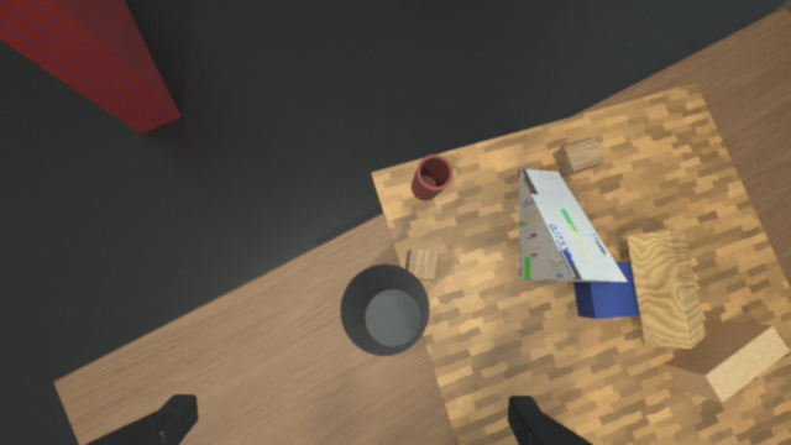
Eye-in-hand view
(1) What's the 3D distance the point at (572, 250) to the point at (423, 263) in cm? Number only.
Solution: 14.1
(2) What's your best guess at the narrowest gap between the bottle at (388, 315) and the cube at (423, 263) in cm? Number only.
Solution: 0.6
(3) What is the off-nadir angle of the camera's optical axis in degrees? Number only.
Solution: 11
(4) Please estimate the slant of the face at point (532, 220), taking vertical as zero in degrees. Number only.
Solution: 0
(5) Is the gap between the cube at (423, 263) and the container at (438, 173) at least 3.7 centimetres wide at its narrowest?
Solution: Yes
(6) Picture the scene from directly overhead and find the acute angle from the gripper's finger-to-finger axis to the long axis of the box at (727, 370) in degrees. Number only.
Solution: 29
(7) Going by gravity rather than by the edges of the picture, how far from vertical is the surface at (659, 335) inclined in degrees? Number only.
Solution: 36
